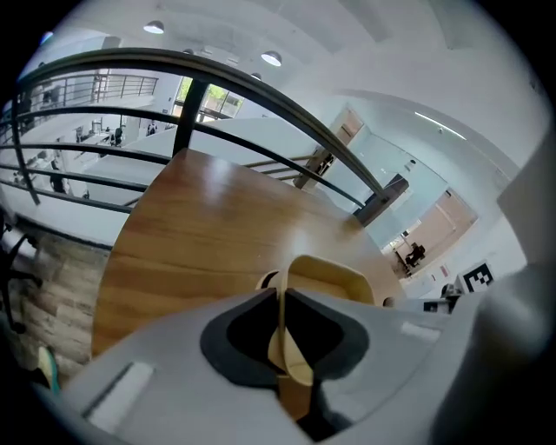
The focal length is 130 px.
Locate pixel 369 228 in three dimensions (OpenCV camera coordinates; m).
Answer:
(2.122, 0.080, 2.746)

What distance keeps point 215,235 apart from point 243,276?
8.1cm

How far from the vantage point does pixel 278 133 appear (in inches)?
66.79

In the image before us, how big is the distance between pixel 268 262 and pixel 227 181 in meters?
0.232

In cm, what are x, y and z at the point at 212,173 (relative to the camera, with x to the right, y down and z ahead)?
(-17.3, -13.2, 30.4)

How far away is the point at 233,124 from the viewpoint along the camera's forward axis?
4.635 feet

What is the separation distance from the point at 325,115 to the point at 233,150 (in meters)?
2.273

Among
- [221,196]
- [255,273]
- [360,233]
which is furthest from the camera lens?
[360,233]

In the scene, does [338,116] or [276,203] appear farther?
[338,116]

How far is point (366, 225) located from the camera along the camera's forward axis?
4.328ft

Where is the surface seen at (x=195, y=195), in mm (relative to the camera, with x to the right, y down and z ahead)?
(-163, -58, 229)

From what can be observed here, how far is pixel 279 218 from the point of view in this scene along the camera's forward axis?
0.325 meters

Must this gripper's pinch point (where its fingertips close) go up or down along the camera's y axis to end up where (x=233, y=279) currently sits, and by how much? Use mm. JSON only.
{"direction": "down", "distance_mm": 21}

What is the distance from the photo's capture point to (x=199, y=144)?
1.360 m

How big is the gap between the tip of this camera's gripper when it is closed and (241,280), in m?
0.090

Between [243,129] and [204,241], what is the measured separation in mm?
1883

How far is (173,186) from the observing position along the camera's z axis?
0.209 m

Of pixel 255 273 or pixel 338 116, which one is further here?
pixel 338 116

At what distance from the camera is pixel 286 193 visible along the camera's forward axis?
1.491 feet

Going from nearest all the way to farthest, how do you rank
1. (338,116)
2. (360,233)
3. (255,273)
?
(255,273) < (360,233) < (338,116)

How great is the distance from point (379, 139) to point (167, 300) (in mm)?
4147

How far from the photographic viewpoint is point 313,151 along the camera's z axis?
82.32 inches

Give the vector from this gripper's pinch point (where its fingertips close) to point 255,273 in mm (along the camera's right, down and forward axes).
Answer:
(-44, 21, 82)

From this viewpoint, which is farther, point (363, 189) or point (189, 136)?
point (363, 189)

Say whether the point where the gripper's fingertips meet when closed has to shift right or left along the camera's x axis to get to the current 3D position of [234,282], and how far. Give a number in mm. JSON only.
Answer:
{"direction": "left", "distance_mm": 68}

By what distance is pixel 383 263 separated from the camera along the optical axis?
0.543 m

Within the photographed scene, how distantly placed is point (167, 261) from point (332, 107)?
3.594 meters
